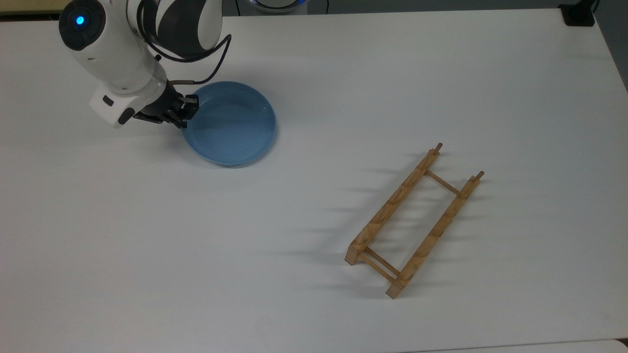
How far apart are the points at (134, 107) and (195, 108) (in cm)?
13.7
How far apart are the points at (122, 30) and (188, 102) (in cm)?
23.3
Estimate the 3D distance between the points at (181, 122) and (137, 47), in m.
0.27
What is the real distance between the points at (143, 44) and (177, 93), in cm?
13.4
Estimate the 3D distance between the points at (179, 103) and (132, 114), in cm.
10.8
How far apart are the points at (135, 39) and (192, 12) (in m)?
0.10
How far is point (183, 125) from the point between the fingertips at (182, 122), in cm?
1.5
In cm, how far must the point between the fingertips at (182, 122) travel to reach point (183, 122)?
2.2
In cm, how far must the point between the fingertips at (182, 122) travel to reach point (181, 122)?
2.8
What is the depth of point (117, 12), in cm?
59.3
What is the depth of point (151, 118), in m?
0.85
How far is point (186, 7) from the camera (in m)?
0.59
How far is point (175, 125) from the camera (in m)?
0.90
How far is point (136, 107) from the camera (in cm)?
70.9
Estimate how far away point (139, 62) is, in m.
0.64
